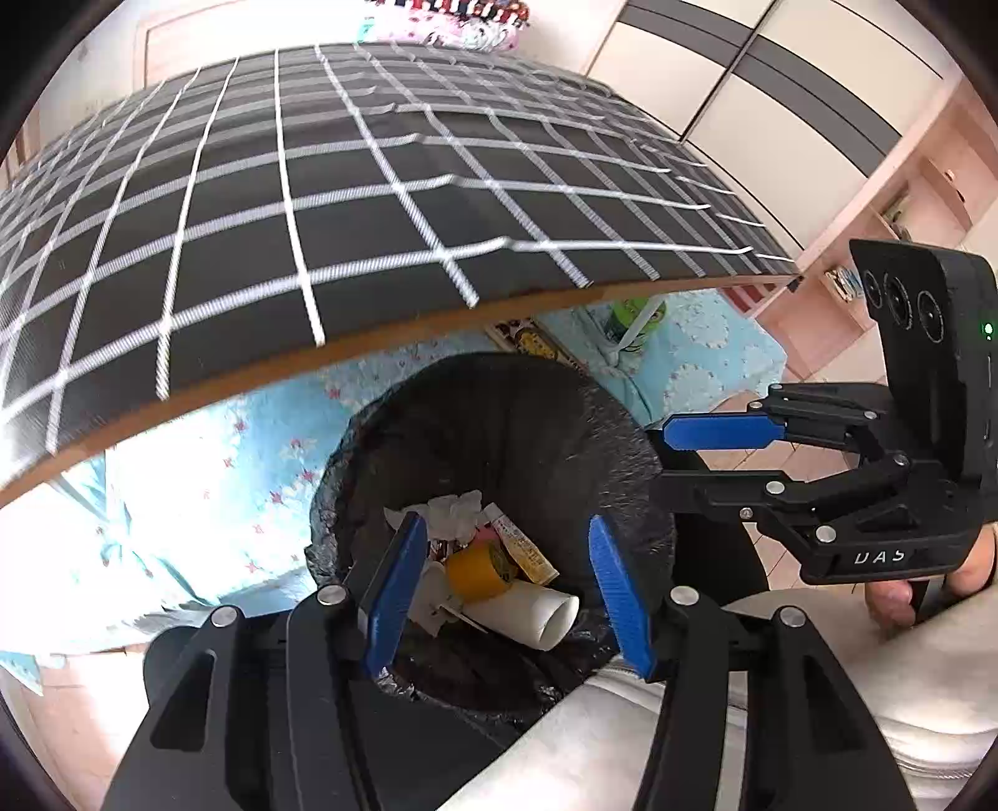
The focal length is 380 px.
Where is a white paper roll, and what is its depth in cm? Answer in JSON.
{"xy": [531, 615], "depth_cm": 27.9}
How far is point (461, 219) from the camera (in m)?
0.14
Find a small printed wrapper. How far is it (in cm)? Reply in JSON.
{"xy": [528, 549], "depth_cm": 34.5}
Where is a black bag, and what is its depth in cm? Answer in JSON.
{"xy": [499, 425], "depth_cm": 29.6}
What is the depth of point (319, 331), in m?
0.10
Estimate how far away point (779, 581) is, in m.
1.04
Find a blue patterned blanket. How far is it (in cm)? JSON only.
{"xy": [188, 500], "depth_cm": 26.7}
